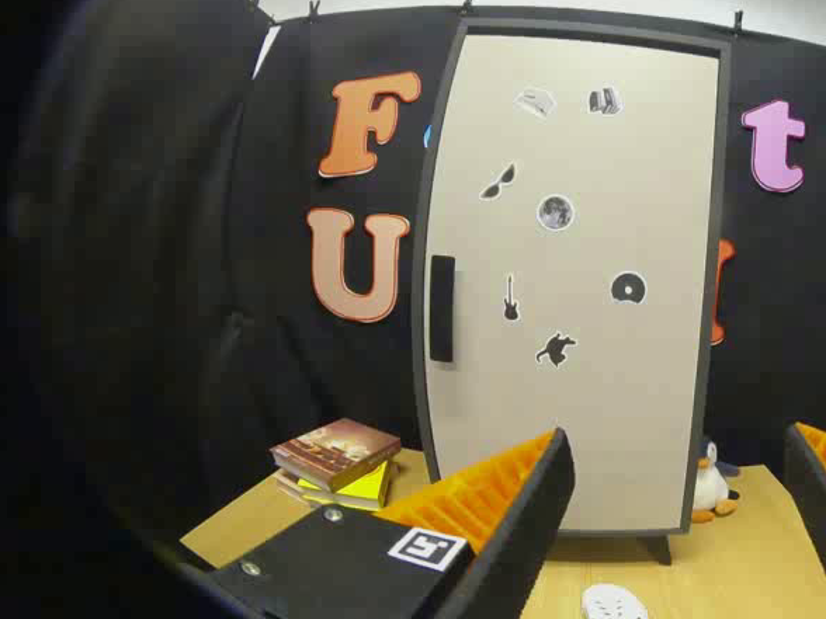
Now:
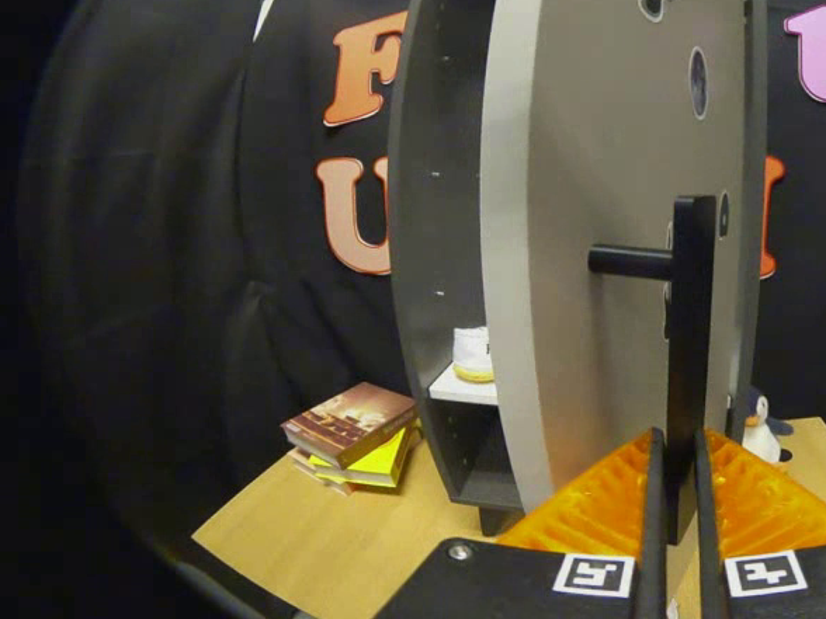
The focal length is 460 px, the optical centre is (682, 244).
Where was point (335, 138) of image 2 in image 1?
[327, 188]
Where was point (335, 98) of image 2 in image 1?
[330, 150]
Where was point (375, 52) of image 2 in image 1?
[372, 110]
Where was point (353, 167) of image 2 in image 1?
[344, 219]
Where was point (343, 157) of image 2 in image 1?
[334, 208]
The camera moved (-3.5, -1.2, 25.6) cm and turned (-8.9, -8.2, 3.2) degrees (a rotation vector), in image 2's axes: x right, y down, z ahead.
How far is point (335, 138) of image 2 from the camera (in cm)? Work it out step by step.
In image 1: (327, 188)
Lens distortion: too large to triangulate
Depth ≈ 76.9 cm
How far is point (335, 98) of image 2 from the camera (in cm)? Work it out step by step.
In image 1: (330, 150)
Lens distortion: too large to triangulate
Depth ≈ 75.5 cm
